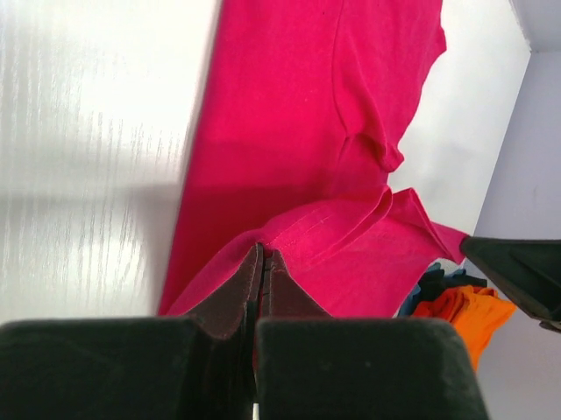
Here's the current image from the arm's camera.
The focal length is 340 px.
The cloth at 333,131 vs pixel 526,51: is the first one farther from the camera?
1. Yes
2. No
2
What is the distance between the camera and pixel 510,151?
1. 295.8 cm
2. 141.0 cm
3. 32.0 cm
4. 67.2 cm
4
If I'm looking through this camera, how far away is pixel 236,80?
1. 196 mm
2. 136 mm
1
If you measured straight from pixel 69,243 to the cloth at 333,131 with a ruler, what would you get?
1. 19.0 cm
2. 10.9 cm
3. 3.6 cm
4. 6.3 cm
1
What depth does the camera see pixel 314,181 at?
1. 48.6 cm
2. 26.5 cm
2
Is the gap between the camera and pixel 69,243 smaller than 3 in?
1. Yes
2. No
2
